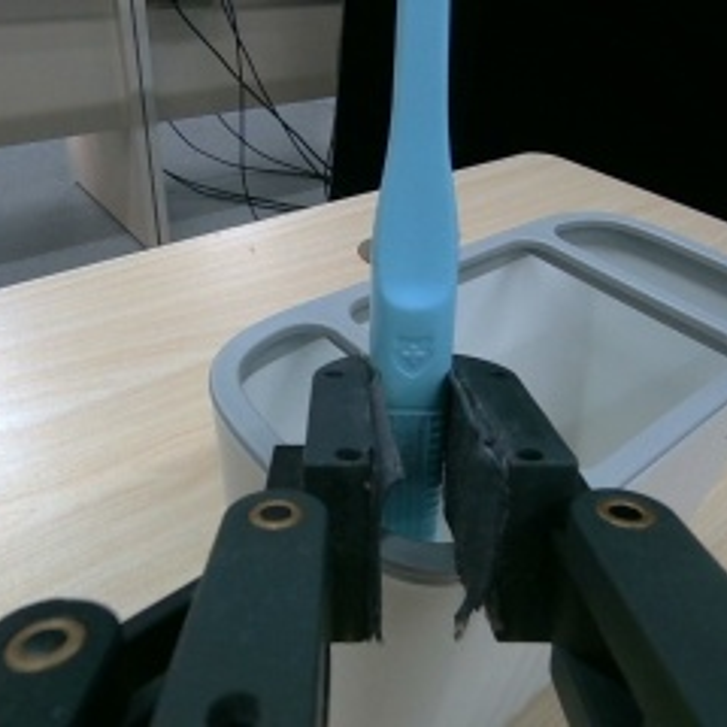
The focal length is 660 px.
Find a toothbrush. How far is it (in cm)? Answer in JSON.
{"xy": [416, 225], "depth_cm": 9.3}
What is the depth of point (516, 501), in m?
0.07
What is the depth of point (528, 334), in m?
0.21
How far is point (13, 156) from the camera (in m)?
2.26
